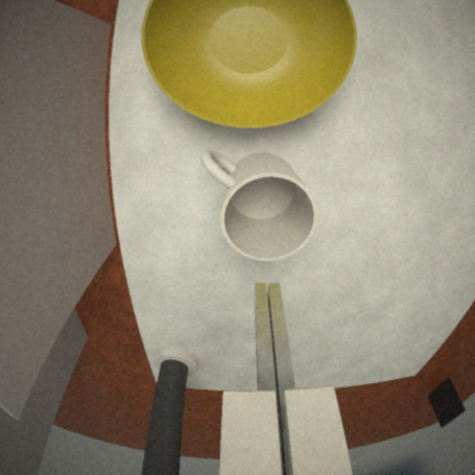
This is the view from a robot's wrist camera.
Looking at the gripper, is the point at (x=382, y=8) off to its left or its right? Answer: right
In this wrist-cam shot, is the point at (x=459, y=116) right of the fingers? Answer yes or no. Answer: yes
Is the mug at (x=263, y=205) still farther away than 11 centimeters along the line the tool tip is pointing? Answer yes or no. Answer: yes
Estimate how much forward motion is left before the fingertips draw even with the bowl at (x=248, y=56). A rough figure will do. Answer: 18 centimeters
